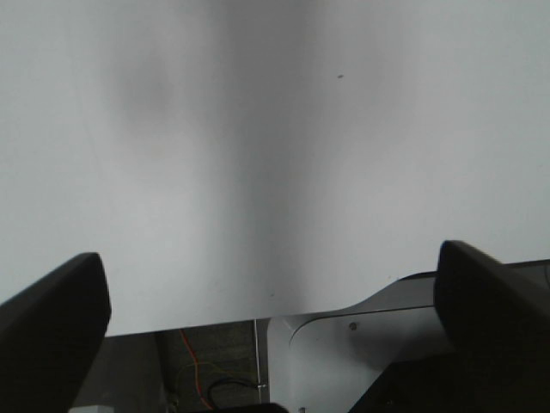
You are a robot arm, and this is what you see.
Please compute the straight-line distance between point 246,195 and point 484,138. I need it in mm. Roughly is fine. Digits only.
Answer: 148
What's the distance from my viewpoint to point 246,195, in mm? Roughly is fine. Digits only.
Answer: 254
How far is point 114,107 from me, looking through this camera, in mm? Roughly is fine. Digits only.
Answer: 225
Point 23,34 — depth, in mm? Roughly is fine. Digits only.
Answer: 207
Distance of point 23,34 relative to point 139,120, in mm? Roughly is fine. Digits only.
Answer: 66
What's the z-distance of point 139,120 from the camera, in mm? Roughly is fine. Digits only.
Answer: 229
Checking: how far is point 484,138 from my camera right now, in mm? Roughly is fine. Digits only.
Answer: 259
